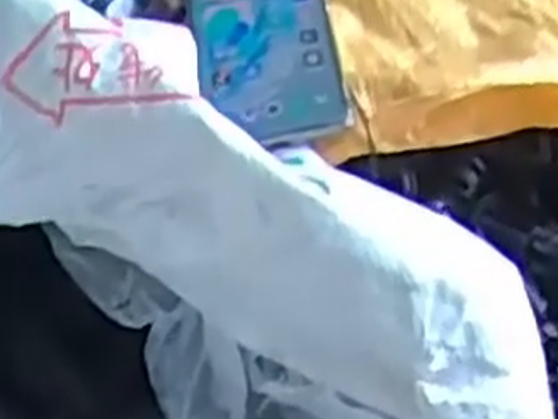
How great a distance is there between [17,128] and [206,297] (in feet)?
0.333

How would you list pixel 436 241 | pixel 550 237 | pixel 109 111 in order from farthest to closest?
pixel 550 237 → pixel 436 241 → pixel 109 111

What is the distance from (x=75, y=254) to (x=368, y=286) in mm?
125

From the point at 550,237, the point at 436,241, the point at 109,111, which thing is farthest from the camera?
the point at 550,237

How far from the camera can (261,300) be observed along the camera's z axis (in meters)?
0.458

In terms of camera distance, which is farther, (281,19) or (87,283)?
(281,19)

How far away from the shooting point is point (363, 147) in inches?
22.77

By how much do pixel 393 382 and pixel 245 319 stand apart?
0.063 meters

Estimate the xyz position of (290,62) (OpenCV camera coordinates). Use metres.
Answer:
(0.006, -0.076, 0.602)

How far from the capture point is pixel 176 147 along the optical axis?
1.390ft

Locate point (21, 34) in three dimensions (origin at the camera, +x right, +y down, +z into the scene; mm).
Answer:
(-96, -65, 432)

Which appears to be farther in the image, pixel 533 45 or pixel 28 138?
pixel 533 45

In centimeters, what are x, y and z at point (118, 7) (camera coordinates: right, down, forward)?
(-9.3, -11.6, 67.1)

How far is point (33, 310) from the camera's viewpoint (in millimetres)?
483

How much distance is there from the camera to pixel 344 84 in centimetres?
59.7

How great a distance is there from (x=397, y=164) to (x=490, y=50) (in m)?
0.099

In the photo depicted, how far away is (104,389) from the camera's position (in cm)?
49.7

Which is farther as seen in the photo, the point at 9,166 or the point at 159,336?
the point at 159,336

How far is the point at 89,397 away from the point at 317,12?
0.802 feet

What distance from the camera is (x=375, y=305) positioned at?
17.54 inches

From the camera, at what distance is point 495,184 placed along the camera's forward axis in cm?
61.9

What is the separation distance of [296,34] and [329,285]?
0.673ft

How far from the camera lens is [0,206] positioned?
1.475ft
